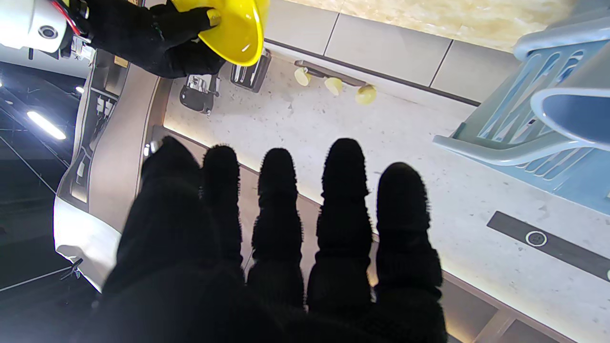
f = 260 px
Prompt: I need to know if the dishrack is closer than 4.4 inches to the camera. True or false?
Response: False.

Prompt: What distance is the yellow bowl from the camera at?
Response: About 11 inches.

